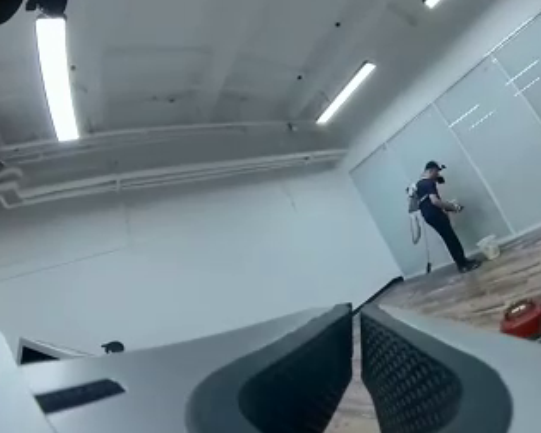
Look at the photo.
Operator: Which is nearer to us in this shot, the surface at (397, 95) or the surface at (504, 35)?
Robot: the surface at (504, 35)
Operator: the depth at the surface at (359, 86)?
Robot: 13.9 ft
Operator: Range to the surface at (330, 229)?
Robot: 14.9 ft
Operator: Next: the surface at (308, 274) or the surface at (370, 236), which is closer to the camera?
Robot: the surface at (308, 274)
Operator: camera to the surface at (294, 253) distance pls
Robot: 13.6 ft
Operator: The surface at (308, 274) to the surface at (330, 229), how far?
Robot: 3.1 ft
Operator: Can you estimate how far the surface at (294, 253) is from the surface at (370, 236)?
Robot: 5.4 ft
